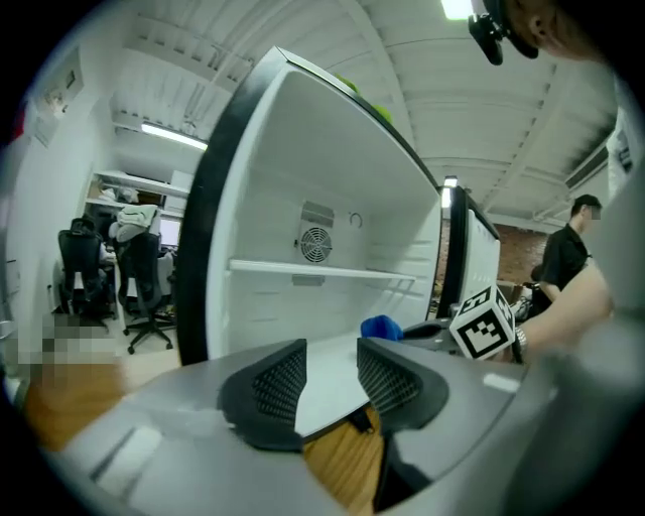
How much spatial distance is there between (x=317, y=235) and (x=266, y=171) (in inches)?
6.92

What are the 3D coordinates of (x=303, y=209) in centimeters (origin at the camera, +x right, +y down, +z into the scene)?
(-5.5, -12.1, 33.3)

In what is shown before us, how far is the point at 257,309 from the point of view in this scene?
0.292 meters

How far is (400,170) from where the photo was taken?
0.232 m

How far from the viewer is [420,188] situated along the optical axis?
27.3 cm

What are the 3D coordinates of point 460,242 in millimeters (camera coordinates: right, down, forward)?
(282, -42, 264)

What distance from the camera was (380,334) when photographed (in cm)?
24.8

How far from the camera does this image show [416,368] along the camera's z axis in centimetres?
6.0

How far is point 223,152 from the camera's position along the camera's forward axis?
0.237ft

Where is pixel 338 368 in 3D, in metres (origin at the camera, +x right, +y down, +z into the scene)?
(0.021, 0.227, 0.286)

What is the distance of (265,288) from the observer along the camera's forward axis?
30.1cm

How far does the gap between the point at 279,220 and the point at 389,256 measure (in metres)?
0.286

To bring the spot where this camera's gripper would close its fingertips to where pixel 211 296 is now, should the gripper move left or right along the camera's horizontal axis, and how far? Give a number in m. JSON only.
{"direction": "left", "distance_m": 0.080}

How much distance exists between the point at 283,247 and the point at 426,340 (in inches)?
12.43

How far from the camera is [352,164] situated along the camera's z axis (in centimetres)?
23.9

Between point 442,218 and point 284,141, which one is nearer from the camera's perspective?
point 284,141

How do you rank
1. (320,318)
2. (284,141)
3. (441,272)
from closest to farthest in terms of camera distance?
(284,141)
(441,272)
(320,318)

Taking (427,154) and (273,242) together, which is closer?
(273,242)

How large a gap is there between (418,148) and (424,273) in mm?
2607

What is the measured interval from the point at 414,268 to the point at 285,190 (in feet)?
1.113

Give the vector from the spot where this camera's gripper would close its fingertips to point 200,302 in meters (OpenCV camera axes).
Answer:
(-0.086, -0.029, -0.035)

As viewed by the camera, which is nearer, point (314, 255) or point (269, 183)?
point (269, 183)

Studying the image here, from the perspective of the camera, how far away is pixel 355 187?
32.4 cm

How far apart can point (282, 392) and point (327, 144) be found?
0.284m

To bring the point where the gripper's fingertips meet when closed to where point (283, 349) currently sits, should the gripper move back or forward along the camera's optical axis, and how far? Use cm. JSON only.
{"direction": "back", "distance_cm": 1.9}

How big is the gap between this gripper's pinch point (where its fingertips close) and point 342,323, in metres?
0.352

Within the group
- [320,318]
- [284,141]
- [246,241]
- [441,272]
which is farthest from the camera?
[320,318]
